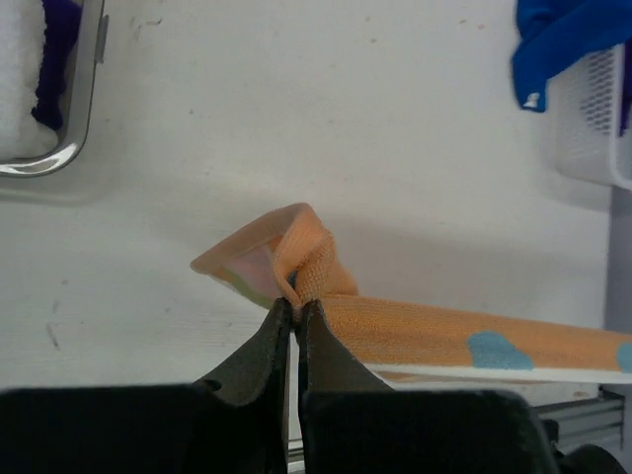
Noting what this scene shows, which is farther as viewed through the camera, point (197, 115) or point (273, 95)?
point (273, 95)

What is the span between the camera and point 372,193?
0.482 meters

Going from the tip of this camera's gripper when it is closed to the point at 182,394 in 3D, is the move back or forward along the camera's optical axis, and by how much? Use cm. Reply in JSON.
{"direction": "back", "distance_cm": 11.5}

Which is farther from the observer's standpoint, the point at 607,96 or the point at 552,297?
the point at 552,297

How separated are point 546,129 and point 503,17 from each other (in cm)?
18.8

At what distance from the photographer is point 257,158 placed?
41.8 cm

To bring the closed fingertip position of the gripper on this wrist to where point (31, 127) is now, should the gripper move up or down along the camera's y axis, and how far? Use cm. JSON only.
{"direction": "up", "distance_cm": 10.6}

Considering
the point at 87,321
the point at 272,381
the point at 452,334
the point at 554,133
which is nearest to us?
the point at 272,381

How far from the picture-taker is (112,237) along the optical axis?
14.18 inches

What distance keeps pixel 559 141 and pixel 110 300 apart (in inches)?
26.72

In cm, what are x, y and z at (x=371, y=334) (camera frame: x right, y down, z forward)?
(2.1, 4.0, 16.4)

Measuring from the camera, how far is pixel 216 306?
1.320 feet

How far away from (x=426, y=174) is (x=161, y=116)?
0.331 m

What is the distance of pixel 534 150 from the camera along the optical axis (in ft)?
1.995

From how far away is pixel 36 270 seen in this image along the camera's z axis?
33.5cm

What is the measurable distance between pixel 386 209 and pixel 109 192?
31.1 cm

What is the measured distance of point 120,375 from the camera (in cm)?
36.5

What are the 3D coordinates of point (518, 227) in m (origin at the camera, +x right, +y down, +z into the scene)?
(0.305, -0.020, 0.595)

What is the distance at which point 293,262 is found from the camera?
0.152 meters

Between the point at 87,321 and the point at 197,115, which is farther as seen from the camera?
the point at 197,115

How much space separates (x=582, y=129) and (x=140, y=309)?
651mm

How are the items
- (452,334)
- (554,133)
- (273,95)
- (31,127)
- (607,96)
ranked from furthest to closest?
(554,133), (607,96), (273,95), (31,127), (452,334)

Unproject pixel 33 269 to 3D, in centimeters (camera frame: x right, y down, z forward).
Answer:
(-25.4, 2.5, 33.4)

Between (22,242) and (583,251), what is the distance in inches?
31.16

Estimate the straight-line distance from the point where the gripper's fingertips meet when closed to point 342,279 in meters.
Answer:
0.024

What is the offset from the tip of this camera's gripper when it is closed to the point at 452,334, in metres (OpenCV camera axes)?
(0.071, 0.021, 0.036)

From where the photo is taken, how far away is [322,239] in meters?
0.156
